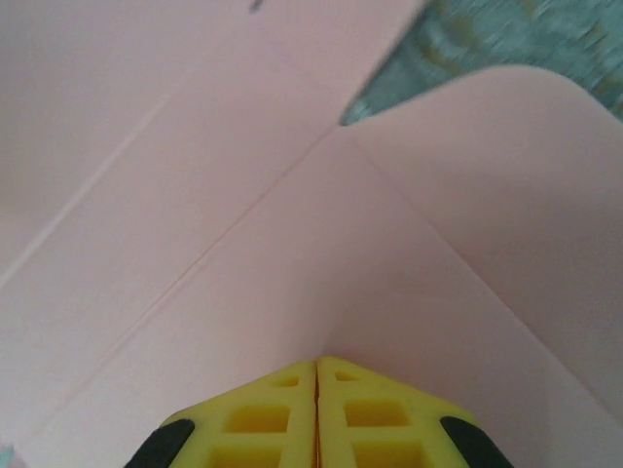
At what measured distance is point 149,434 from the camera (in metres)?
0.108

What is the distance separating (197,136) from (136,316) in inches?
2.13

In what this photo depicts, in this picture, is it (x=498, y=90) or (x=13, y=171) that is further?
(x=13, y=171)

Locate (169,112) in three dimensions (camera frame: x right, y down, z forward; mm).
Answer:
(-40, -34, 106)

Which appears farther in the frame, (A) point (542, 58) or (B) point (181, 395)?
(B) point (181, 395)

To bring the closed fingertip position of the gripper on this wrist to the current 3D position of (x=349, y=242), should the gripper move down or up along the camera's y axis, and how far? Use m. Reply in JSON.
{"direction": "up", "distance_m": 0.034}

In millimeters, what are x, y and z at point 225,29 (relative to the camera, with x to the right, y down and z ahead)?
(-24, -55, 102)

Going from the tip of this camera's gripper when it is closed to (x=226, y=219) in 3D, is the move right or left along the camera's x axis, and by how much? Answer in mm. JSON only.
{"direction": "left", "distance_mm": 24}

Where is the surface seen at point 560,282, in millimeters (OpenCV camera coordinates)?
(52, 10, 80)

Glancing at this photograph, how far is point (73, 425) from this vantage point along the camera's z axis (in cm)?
11.4

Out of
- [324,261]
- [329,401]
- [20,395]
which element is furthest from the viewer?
[20,395]

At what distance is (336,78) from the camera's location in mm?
95

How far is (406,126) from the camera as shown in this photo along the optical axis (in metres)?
0.088

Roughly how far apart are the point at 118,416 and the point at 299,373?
6.5 centimetres

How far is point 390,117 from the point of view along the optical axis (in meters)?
0.089

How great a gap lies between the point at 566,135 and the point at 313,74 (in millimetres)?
60

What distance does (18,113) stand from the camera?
4.71 inches

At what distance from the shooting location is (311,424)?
0.208ft

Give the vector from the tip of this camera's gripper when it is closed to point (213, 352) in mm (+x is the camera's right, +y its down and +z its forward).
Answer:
(-28, -4, 8)

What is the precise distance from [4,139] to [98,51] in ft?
0.143

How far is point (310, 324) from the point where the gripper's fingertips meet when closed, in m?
0.013

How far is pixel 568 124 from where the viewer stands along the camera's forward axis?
0.082 m

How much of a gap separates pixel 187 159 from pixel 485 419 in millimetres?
98

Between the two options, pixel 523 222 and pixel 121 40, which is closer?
pixel 523 222

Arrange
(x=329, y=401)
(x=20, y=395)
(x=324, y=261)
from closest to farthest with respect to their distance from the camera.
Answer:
(x=329, y=401) < (x=324, y=261) < (x=20, y=395)

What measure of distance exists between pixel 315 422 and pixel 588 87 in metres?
0.089

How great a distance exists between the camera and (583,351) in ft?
0.259
